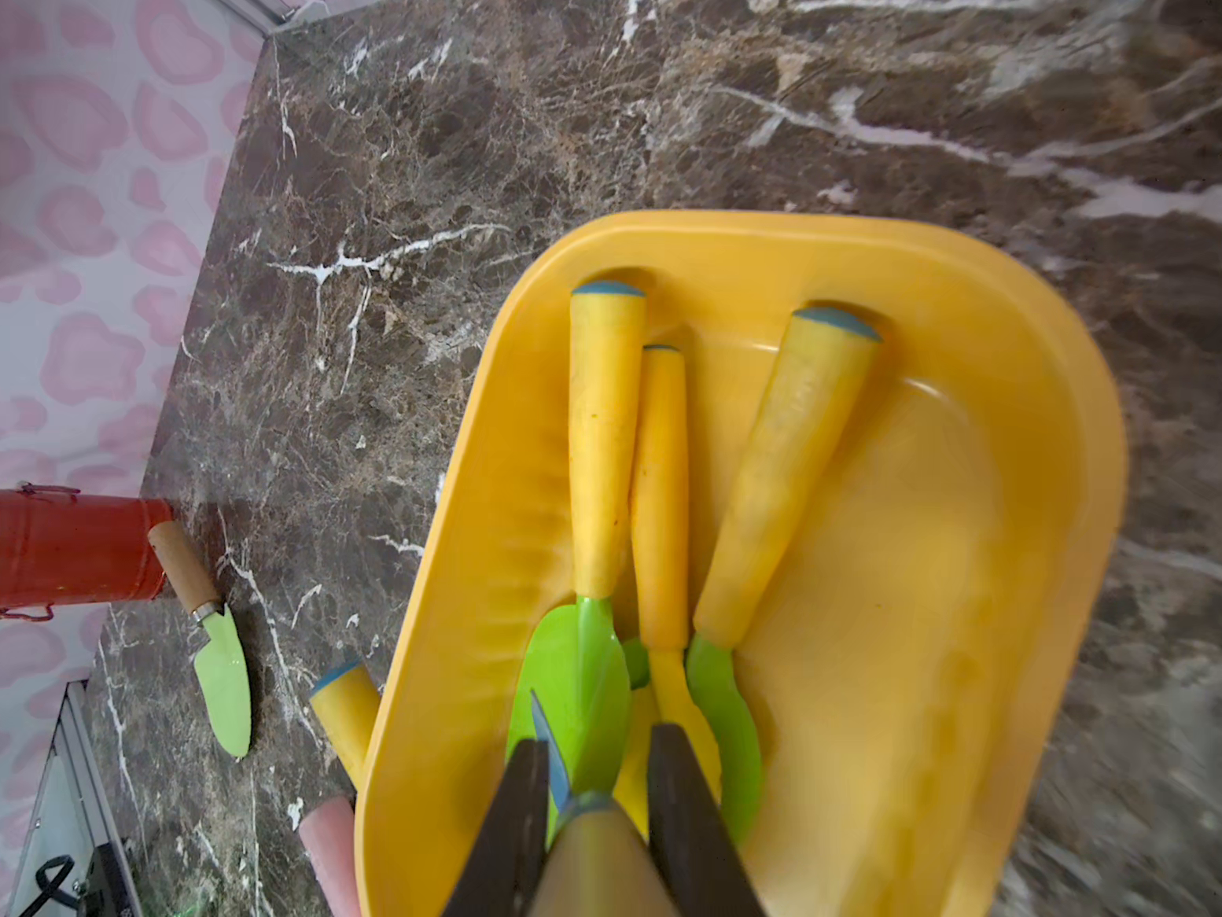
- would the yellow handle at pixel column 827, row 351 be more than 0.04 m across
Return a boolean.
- False
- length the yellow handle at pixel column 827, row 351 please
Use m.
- 0.101 m.
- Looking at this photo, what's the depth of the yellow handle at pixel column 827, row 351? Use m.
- 0.145 m.
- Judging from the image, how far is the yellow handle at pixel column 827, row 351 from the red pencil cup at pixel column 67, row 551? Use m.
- 0.585 m.
